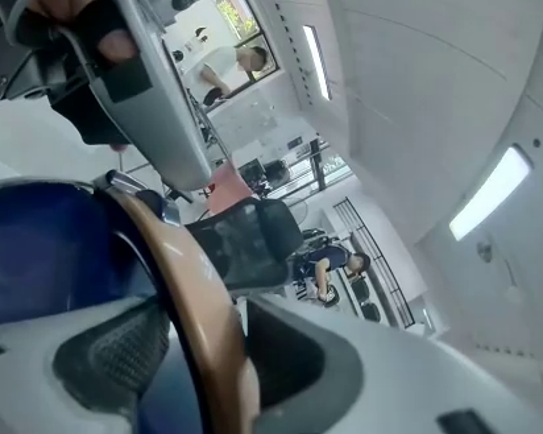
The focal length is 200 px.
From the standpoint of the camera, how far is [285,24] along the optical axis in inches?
104.50

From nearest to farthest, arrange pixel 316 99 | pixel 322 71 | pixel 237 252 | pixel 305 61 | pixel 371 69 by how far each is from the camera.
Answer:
pixel 237 252, pixel 371 69, pixel 322 71, pixel 305 61, pixel 316 99

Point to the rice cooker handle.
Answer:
(202,285)

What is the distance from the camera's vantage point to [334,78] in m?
2.59

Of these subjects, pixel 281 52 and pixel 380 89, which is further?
pixel 281 52

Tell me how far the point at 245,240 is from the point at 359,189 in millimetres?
7701

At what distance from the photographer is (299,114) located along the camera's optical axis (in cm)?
440.3

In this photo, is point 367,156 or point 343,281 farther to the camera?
point 367,156

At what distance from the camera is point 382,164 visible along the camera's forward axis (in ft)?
9.84

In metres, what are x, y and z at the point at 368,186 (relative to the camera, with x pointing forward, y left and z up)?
(3.491, -1.707, 0.495)

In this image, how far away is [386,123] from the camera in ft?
7.74

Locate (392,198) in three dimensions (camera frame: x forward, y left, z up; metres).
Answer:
(3.265, -2.013, 0.268)

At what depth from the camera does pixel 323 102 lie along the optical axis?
11.576 feet

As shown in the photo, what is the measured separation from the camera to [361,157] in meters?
3.55

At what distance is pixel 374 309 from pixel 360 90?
2.80 metres

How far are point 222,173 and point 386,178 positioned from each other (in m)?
2.57

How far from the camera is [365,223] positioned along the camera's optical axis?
7436 mm

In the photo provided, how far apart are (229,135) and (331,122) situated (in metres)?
2.13
